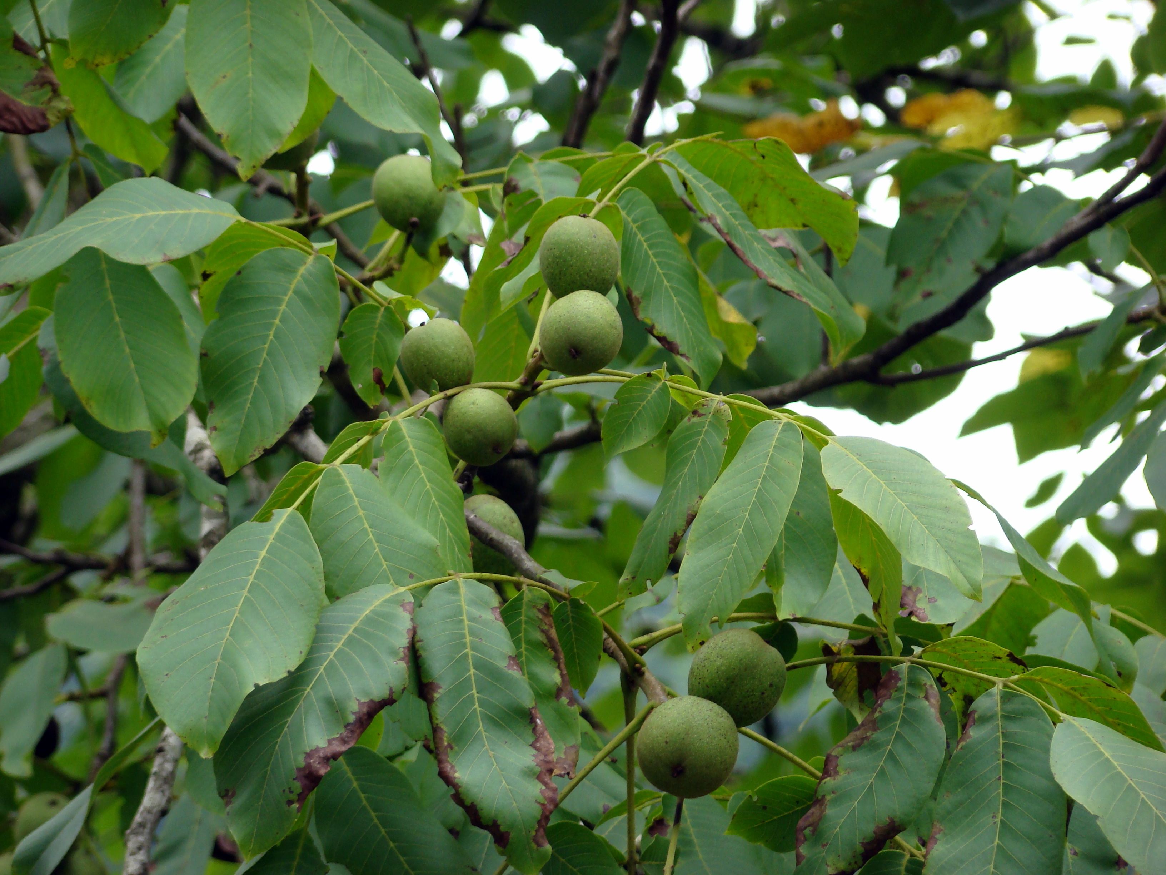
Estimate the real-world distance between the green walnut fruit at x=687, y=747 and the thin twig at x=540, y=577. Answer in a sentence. Taking depth into account, the green walnut fruit at x=687, y=747 and the thin twig at x=540, y=577 are 12.2 centimeters apart.
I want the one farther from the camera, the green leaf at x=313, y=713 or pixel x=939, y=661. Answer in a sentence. Of the green leaf at x=313, y=713 and pixel x=939, y=661, the one farther from the camera is pixel x=939, y=661.
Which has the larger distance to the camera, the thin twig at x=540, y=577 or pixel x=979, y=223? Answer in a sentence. Of the thin twig at x=540, y=577 and pixel x=979, y=223, the more remote from the camera is pixel x=979, y=223.
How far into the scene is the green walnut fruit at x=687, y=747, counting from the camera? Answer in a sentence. Measured from the camera, the green walnut fruit at x=687, y=747 is 58.6 centimeters away.
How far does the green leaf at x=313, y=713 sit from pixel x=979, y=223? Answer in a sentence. Measured in 3D, the distance from pixel x=979, y=223 to the green leaf at x=313, y=713 is 62.2 centimeters.
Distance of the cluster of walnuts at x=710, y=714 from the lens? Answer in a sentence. The cluster of walnuts at x=710, y=714 sits 59.8 centimeters from the camera.
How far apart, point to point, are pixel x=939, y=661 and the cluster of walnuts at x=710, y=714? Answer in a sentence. The segment joining pixel x=939, y=661 and the cluster of walnuts at x=710, y=714 has a length of 10.9 centimeters.
